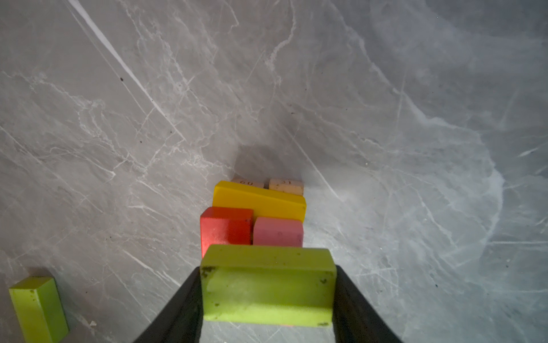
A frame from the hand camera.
The longest side of the lime-green block at pixel [263, 285] is approximately 0.06 m.
From the camera's viewpoint, the farther of the lime-green block at pixel [263, 285] and the pink block at pixel [274, 231] is the pink block.
